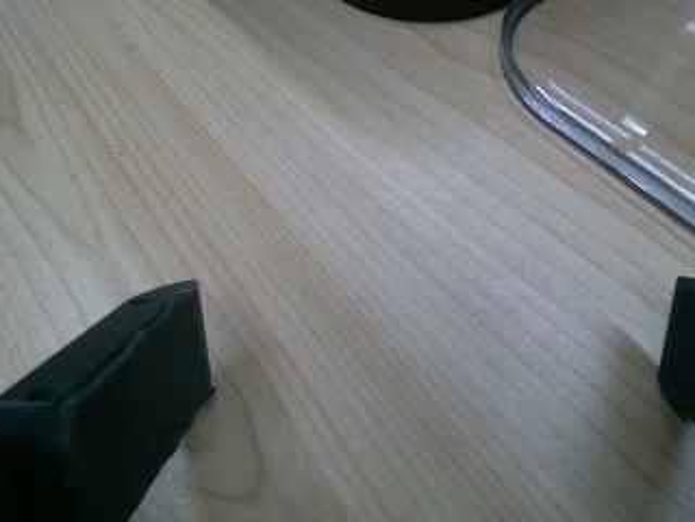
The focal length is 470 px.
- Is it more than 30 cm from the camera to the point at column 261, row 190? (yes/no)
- No.
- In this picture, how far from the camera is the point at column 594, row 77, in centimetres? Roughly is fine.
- 13 cm.
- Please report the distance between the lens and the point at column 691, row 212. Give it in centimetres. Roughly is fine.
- 11 cm.
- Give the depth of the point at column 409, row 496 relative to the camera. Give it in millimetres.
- 86 mm.
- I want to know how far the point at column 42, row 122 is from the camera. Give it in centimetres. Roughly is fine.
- 14 cm.
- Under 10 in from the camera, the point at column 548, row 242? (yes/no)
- Yes.
